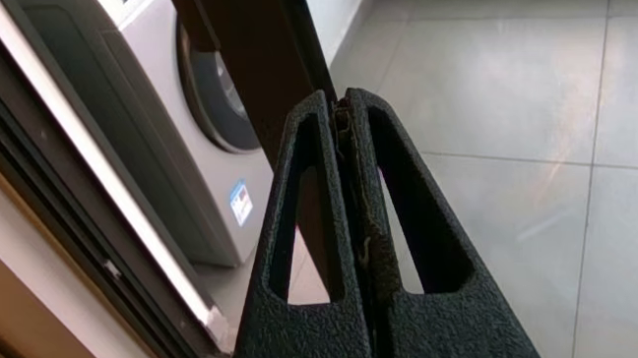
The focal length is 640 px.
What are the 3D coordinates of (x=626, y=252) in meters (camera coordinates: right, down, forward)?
(0.618, 0.146, 1.290)

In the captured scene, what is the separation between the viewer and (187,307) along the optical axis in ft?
4.311

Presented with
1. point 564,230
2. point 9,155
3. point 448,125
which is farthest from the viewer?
point 448,125

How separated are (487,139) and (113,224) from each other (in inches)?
37.58

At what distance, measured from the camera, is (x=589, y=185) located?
1422 millimetres

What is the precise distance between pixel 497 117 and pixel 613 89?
0.292m

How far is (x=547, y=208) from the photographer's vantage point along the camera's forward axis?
1.415 m

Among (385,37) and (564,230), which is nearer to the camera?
(564,230)

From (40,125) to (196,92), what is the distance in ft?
1.101

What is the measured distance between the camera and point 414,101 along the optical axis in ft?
5.814

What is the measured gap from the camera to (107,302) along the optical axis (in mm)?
1139

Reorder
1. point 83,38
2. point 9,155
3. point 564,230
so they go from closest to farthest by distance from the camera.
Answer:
point 9,155 → point 83,38 → point 564,230

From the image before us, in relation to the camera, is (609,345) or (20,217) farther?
(609,345)

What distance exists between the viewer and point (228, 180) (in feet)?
4.573

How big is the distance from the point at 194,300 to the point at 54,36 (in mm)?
604

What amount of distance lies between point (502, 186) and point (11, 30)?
1.095 m

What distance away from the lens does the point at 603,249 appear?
1.312m

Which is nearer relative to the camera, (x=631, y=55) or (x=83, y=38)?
(x=83, y=38)

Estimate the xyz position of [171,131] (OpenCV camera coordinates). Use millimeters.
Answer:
(-289, -94, 1214)

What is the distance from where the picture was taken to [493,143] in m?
1.586

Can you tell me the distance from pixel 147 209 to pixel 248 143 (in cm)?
30.2

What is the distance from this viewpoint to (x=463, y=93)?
173.8 cm

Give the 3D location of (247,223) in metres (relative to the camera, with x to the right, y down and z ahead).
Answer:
(-0.170, 0.104, 1.482)
